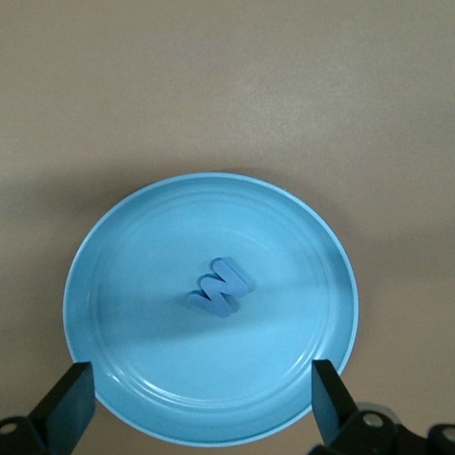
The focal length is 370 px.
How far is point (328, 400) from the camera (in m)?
0.12
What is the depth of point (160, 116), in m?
0.24
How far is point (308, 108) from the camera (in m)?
0.25
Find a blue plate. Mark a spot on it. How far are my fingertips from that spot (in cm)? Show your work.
Where the fingertips would meet: at (203, 365), depth ≈ 16.4 cm
Blue plate: at (199, 367), depth ≈ 27.5 cm
Forward = object depth - fingertip depth = 27.5 - 16.4 = 11.1 cm
Right of the fingertips ≈ -1.0 cm
Down from the fingertips ≈ 4.2 cm
Straight-line distance = √(forward² + right² + down²) = √(11.1² + (-1.0)² + 4.2²) = 11.9 cm
